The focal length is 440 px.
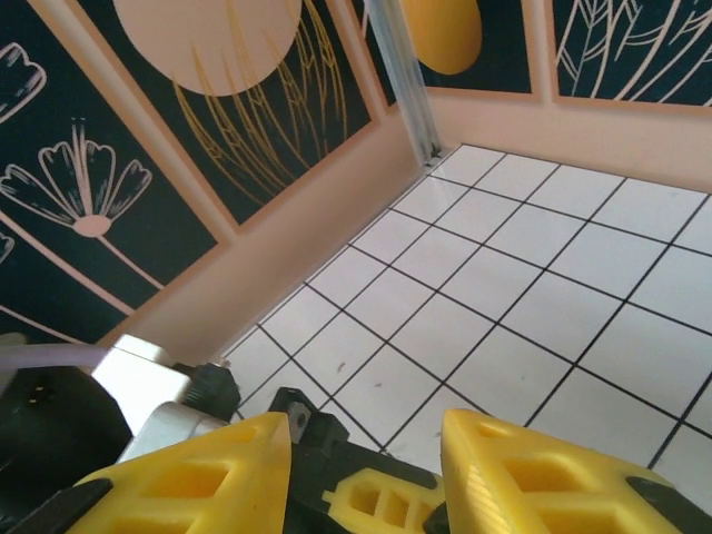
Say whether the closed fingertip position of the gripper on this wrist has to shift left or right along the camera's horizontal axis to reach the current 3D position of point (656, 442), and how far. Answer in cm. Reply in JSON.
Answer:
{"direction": "right", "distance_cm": 26.6}

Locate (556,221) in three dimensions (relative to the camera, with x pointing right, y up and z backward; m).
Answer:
(0.279, 0.069, -0.608)

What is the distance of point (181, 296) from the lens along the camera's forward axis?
68.0cm

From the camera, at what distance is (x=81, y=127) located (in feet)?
1.737

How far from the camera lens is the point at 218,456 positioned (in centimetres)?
7.1

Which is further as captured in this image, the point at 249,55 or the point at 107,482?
the point at 249,55

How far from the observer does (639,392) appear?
0.420m

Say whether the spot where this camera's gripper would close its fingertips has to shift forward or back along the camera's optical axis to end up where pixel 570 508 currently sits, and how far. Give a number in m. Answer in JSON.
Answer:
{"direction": "back", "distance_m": 0.036}

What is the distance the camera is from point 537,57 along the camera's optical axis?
599 millimetres

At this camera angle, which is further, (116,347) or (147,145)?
(147,145)

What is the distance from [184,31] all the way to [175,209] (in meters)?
0.235

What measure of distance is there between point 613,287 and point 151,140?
1.997ft

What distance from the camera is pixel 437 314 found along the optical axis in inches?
22.69

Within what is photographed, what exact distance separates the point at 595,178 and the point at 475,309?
282 mm

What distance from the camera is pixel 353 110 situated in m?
0.764

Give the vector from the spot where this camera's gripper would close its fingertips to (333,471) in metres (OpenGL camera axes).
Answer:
(-0.010, -0.037, -0.065)

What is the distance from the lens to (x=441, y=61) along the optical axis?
73.1 centimetres

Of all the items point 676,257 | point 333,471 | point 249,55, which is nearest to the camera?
point 333,471

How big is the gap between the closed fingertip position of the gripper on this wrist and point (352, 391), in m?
0.466

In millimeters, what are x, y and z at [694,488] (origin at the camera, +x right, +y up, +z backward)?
(276, -177, -355)

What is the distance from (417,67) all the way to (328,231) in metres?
0.333

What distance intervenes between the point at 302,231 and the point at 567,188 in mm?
432

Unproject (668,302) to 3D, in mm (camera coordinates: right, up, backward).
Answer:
(338, -33, -471)

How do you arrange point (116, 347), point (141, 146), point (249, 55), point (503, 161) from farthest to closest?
point (503, 161) → point (249, 55) → point (141, 146) → point (116, 347)

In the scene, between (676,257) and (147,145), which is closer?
(676,257)

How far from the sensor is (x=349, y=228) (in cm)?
78.4

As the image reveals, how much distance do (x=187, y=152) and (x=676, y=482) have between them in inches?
26.05
